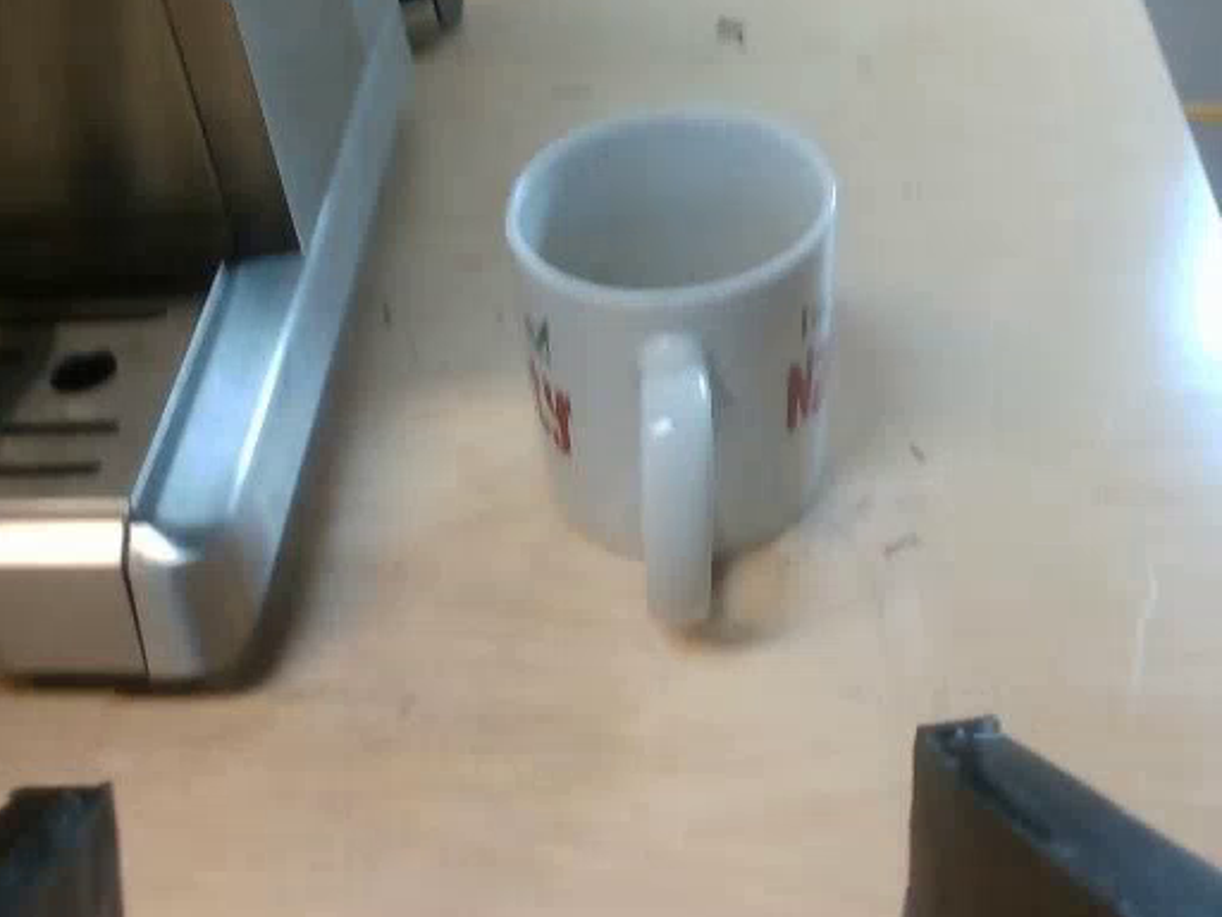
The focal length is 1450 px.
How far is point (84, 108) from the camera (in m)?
0.415
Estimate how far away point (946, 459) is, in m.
0.415
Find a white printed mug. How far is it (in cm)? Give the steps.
Pixel: (614, 409)
Endpoints: (661, 116), (707, 618)
Apparent size = √((707 - 661)² + (618 - 116)²) = 504 px
Physical size ≈ 13.4 cm
Distance = focal length × physical size / apparent size = 1450 × 13.4 / 504 = 38.6 cm
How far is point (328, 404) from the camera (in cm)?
46.9
